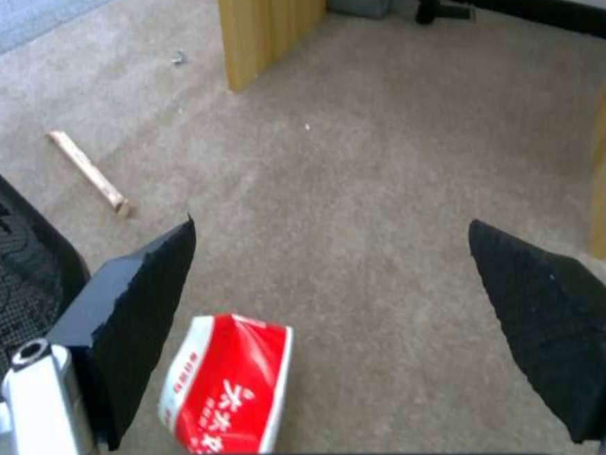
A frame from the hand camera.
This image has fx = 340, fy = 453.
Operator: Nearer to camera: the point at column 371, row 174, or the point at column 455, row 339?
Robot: The point at column 455, row 339.
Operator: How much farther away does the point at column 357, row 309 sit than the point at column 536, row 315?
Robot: 34.7 cm.
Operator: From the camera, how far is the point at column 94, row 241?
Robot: 50.4 cm.
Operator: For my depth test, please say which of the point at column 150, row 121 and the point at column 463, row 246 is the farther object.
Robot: The point at column 150, row 121.
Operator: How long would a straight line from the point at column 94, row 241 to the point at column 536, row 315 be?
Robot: 56.0 cm.
